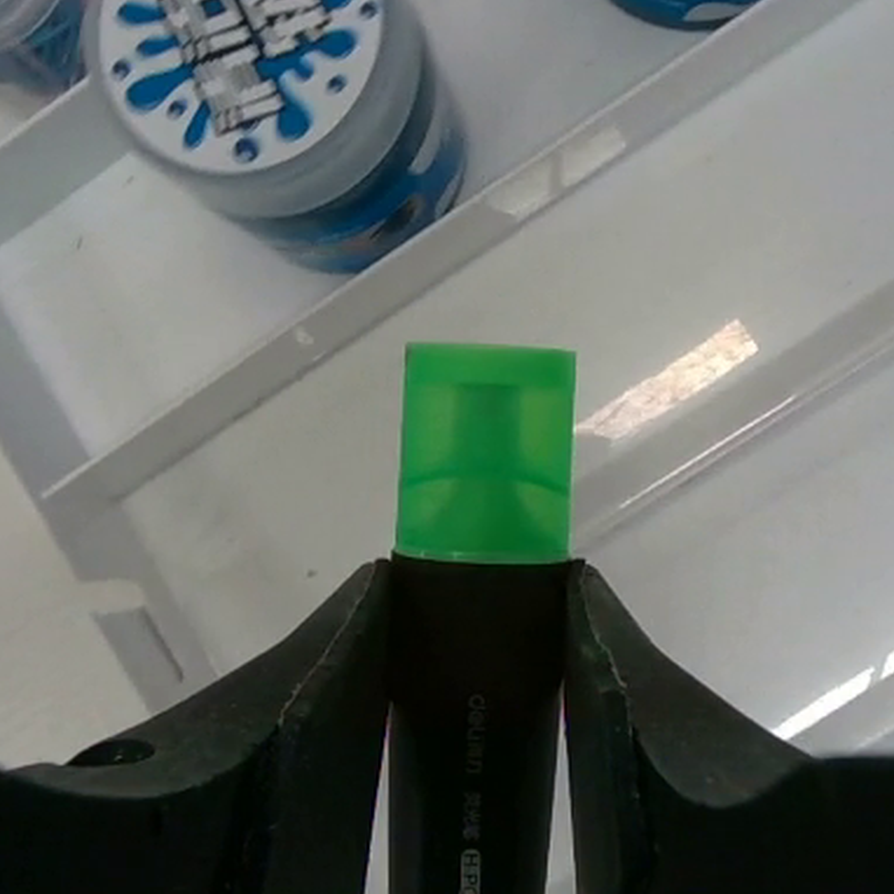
- aim check on the blue jar at 263,64, tolerance 4 centimetres
- no
- camera to the green cap distance pls
Measure in cm. Reply in plain English.
- Judging by eye, the green cap is 13.7 centimetres from the camera.
- How far does the hand have to reach forward to get level with the blue jar at 263,64, in cm? Reply in plain English.
- The approach-axis offset between the TCP and the blue jar at 263,64 is 9.3 centimetres.
- does the gripper's pointing line pass within 3.9 centimetres of the green cap
- yes
